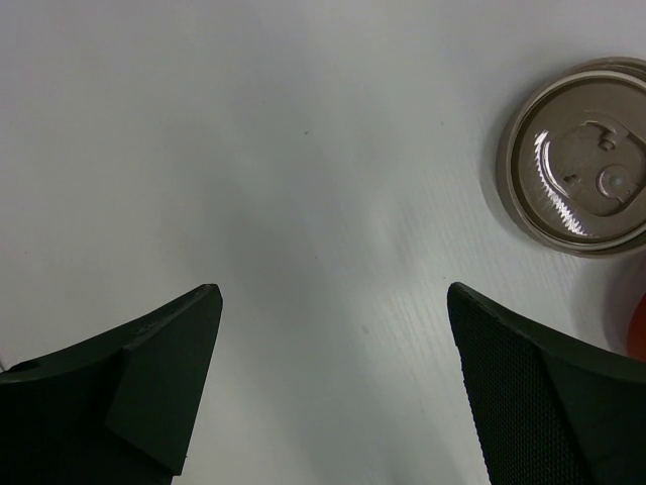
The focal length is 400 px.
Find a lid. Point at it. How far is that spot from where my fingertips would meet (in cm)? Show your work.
Where the fingertips would meet: at (330, 294), depth ≈ 14.9 cm
Lid: at (572, 146), depth ≈ 23.8 cm
Ahead = object depth − fingertip depth = 23.8 − 14.9 = 8.9 cm
Right of the fingertips ≈ 14.8 cm
Down from the fingertips ≈ -7.8 cm
Distance = √(ahead² + right² + down²) = √(8.9² + 14.8² + (-7.8)²) = 18.9 cm
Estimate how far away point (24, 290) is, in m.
0.273
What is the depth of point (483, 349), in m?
0.113
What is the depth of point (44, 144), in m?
0.259
